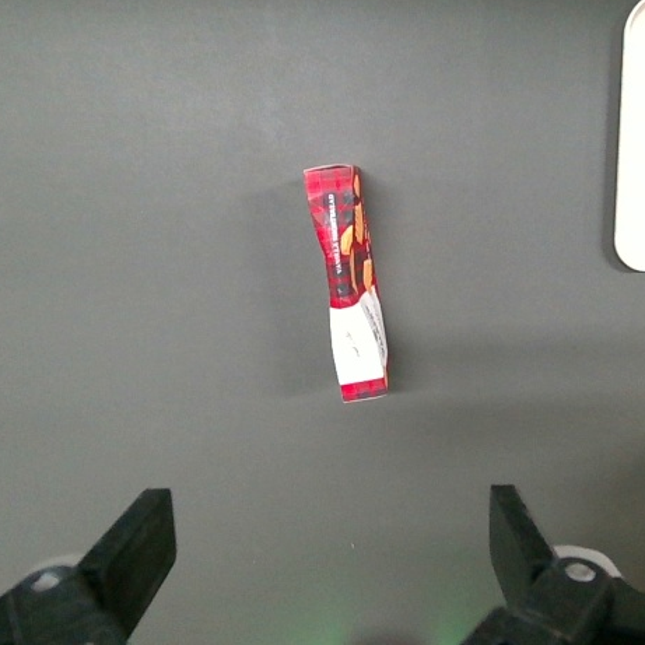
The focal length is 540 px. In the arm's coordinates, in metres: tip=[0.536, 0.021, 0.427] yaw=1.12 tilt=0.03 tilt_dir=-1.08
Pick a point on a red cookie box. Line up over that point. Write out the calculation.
Red cookie box: at (350, 288)
Spot straight below the gripper: (359, 303)
Error right in the image ~ -0.007 m
Error up in the image ~ 0.014 m
Image right, in the arm's axes = (cos(yaw), sin(yaw)) = (cos(1.12), sin(1.12)) = (0.436, 0.900)
Image up, in the arm's axes = (-sin(yaw), cos(yaw)) = (-0.900, 0.436)
Move = error right * image right + error up * image up = -0.007 * (0.436, 0.900) + 0.014 * (-0.900, 0.436) = (-0.016, 0.000) m
Target = tip + move = (0.536, 0.021) + (-0.016, 0.000) = (0.520, 0.021) m
Length of the move = sqrt((-0.016)**2 + 0.000**2) = 0.016 m
Lined up before the move (within 0.02 m)? 0.016 < 0.02, so yes
